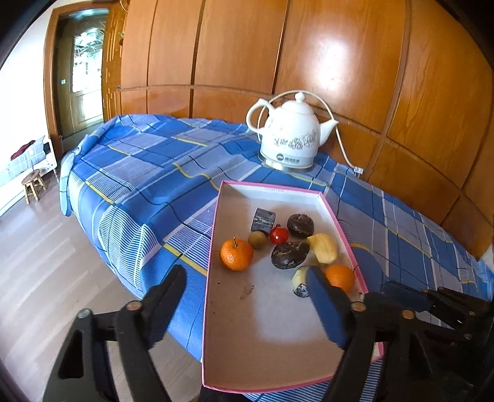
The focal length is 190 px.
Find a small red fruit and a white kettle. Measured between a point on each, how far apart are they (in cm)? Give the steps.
Small red fruit: at (278, 235), depth ~ 25.2 cm
White kettle: at (292, 133), depth ~ 39.8 cm
Offset in the image plane ~ 22.4 cm
Depth offset = 39.8 - 25.2 = 14.6 cm
Distance = sqrt(offset in the image plane**2 + depth offset**2) = sqrt(22.4**2 + 14.6**2) = 26.7 cm
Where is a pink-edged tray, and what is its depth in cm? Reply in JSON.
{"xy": [265, 338], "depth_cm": 16.5}
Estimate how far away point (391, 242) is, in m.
0.31
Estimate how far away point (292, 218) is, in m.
0.28
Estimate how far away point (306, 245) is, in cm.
21.8
